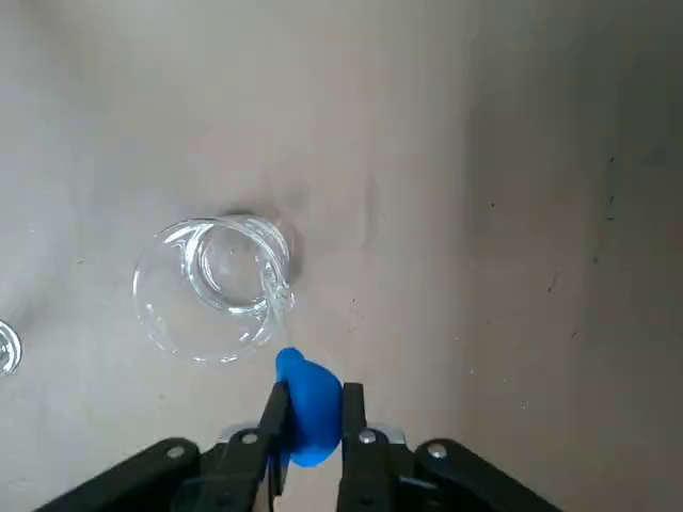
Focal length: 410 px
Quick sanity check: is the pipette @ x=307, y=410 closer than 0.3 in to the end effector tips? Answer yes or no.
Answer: No
